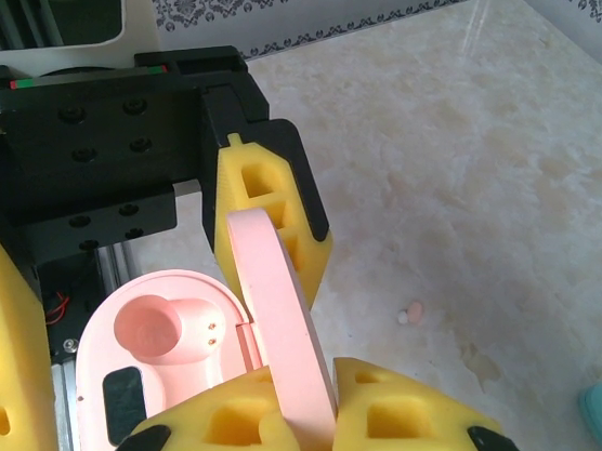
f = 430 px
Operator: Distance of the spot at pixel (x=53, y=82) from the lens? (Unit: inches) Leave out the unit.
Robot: 4.6
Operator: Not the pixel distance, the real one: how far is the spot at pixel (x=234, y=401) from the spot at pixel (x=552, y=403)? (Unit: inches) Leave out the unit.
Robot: 16.4
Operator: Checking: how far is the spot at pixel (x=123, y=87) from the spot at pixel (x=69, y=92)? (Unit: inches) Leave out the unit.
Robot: 0.5
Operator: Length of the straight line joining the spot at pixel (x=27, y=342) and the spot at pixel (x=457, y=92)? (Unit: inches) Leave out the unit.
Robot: 24.1
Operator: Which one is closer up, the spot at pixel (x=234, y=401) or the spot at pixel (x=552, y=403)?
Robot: spot at pixel (x=234, y=401)
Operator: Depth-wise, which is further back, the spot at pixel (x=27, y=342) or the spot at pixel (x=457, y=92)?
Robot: spot at pixel (x=457, y=92)
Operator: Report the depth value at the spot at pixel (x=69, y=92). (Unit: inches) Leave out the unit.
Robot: 4.5
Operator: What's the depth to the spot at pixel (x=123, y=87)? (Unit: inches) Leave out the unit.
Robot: 4.8
